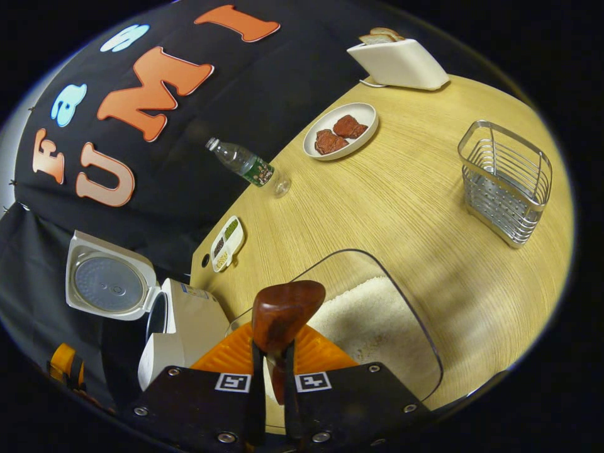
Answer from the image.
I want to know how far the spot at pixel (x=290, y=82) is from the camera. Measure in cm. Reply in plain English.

From the viewpoint of this photo, the spot at pixel (x=290, y=82) is 50.5 cm away.

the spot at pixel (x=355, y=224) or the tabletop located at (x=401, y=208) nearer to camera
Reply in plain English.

Out of the spot at pixel (x=355, y=224) and the tabletop located at (x=401, y=208), closest to the camera is the tabletop located at (x=401, y=208).

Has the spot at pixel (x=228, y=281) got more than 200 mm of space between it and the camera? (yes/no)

yes

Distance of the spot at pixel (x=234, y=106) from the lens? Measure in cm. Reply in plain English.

The spot at pixel (x=234, y=106) has a depth from the camera of 51.8 cm.

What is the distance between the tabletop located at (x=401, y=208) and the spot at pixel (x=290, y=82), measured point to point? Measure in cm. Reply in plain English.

A string stretched from the tabletop located at (x=401, y=208) to the spot at pixel (x=290, y=82) would measure 59.0 cm.

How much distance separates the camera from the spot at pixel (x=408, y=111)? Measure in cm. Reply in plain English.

From the viewpoint of this photo, the spot at pixel (x=408, y=111) is 31.1 cm away.

